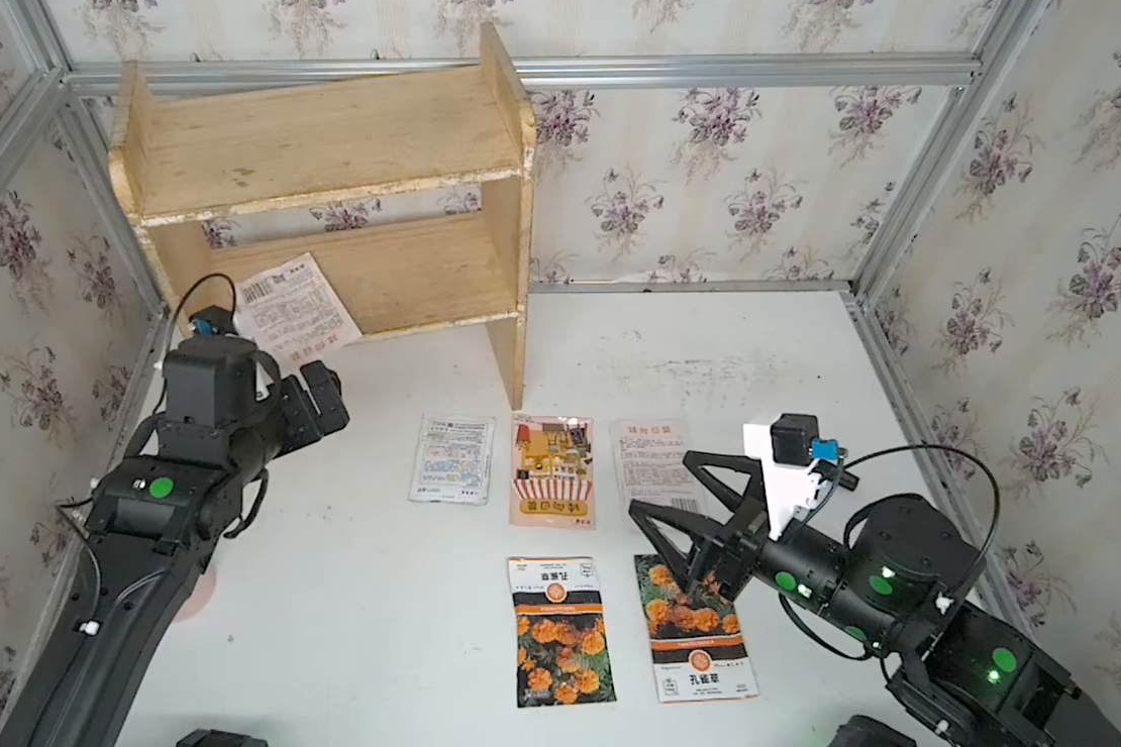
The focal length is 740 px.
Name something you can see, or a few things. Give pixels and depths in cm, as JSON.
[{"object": "white printed seed packet", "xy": [454, 452], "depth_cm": 102.2}, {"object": "orange marigold seed packet", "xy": [563, 654], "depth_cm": 84.6}]
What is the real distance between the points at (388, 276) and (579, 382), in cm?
34.5
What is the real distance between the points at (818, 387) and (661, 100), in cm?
48.7
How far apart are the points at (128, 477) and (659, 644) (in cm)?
62.3
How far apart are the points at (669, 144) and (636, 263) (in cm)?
22.2
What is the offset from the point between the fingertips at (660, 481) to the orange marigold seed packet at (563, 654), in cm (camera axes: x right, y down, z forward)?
-6.4, 23.4, 20.9
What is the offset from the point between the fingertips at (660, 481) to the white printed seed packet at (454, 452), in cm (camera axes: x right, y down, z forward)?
-19.6, 2.5, 38.5
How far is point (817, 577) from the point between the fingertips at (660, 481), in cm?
14.3
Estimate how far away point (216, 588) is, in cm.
90.8
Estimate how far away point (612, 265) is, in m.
1.245
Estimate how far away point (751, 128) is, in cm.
106.6
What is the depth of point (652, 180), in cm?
113.2
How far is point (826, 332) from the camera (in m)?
1.187
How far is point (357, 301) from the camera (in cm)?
92.4
